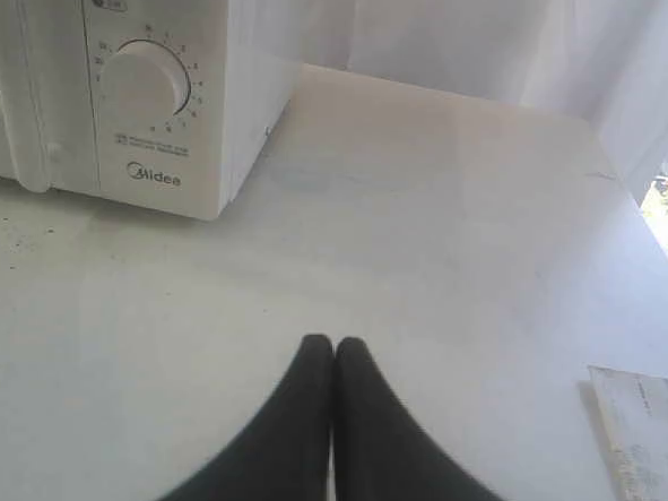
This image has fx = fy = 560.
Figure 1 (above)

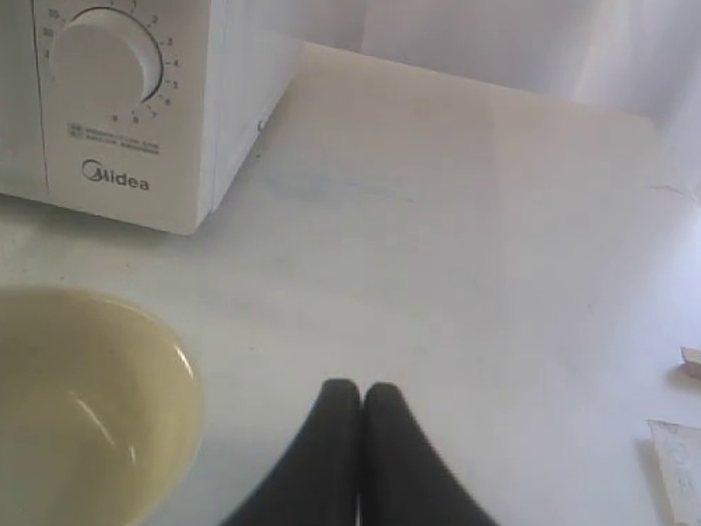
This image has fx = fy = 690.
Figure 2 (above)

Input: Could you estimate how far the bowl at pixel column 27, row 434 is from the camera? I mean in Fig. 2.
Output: about 28 cm
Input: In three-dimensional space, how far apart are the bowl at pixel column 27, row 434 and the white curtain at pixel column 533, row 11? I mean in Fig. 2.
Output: about 65 cm
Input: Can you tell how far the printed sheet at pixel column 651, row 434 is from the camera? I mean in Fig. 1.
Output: about 32 cm
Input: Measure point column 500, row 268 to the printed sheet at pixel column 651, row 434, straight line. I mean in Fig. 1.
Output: about 15 cm
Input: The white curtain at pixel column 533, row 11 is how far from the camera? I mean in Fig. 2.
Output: about 73 cm
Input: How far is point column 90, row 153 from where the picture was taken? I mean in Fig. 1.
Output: about 36 cm
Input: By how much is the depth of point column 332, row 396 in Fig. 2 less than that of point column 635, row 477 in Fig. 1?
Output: 19 cm
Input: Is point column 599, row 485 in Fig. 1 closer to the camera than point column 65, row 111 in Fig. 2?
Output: yes
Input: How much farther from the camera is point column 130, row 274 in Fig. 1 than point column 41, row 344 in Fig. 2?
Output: 8 cm
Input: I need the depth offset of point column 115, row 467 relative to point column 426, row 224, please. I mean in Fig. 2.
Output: about -20 cm
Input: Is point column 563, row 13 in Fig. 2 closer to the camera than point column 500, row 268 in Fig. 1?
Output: no
